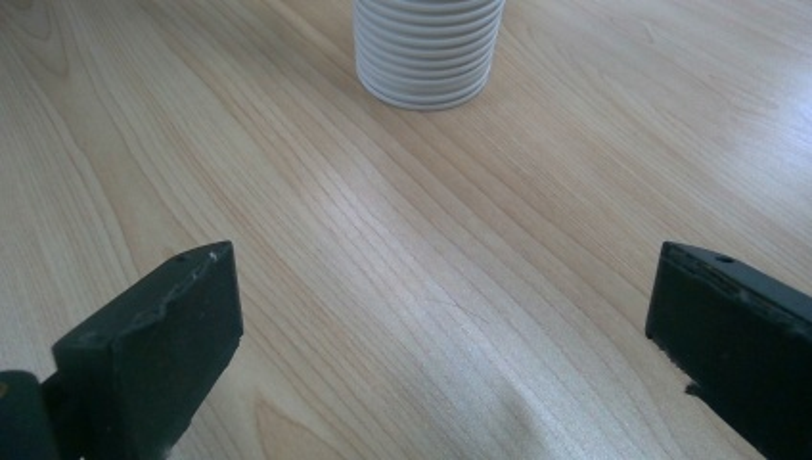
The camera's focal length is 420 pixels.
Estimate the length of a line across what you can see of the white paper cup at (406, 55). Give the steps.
Real size: about 6.6 cm
Endpoints: (357, 55), (491, 55)
Apparent size = 491 - 357 = 134 px
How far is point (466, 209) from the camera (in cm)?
18.1
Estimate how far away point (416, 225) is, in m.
0.18
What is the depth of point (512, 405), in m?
0.14
